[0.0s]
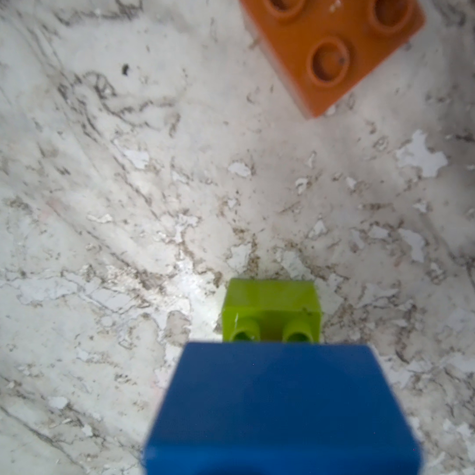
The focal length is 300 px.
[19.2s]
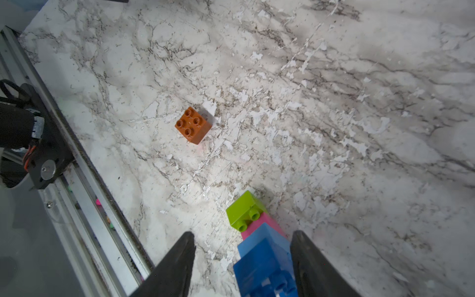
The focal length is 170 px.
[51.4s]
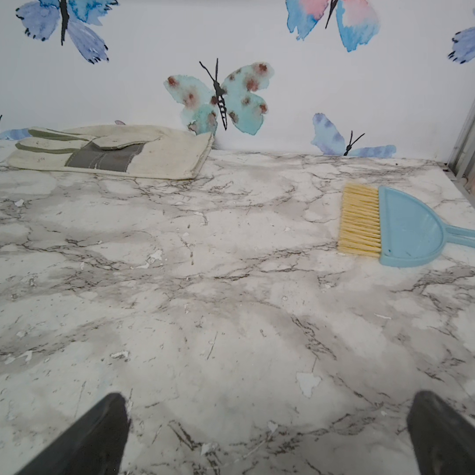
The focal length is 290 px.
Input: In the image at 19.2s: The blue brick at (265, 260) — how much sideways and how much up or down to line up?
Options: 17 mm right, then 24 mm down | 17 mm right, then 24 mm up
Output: 17 mm right, then 24 mm down
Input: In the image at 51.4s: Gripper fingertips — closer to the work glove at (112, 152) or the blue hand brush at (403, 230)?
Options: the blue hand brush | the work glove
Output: the blue hand brush
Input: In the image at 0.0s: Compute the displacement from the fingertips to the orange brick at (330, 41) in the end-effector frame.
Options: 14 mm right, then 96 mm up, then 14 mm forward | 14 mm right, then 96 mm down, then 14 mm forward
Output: 14 mm right, then 96 mm up, then 14 mm forward
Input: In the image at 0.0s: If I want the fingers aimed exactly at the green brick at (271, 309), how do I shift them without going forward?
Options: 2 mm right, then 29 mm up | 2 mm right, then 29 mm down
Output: 2 mm right, then 29 mm up
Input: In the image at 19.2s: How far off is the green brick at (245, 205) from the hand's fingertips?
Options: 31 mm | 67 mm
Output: 67 mm
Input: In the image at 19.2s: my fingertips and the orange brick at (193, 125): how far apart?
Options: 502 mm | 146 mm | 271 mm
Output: 146 mm
